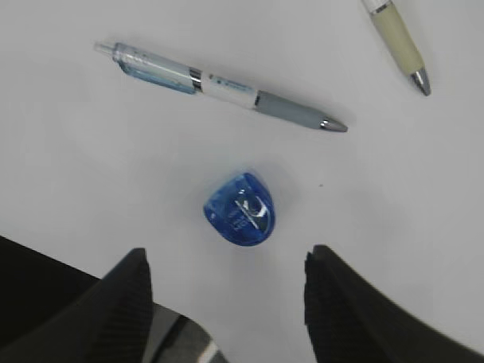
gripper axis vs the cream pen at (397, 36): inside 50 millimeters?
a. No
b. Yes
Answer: a
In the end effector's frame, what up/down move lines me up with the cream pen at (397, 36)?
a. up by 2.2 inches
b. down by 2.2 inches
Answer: a
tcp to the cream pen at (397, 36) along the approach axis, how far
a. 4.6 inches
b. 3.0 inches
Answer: a
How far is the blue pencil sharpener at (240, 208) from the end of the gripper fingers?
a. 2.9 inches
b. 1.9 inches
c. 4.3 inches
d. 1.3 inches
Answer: c
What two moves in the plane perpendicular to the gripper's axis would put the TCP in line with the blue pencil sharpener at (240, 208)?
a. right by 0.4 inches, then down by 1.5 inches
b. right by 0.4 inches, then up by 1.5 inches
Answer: a
